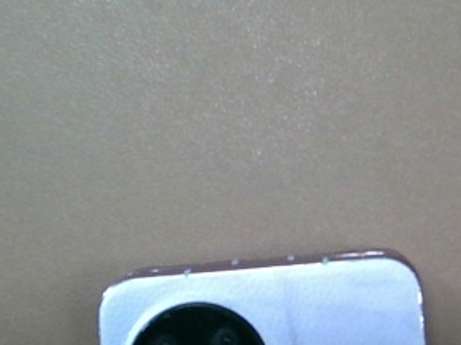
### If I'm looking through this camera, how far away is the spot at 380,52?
Around 15.7 centimetres

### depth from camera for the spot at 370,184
Around 15.5 centimetres

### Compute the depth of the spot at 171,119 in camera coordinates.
Around 16.3 centimetres

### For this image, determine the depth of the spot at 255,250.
Around 15.7 centimetres

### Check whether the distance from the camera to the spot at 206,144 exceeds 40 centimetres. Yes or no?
No

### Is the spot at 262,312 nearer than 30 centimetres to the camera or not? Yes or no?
Yes

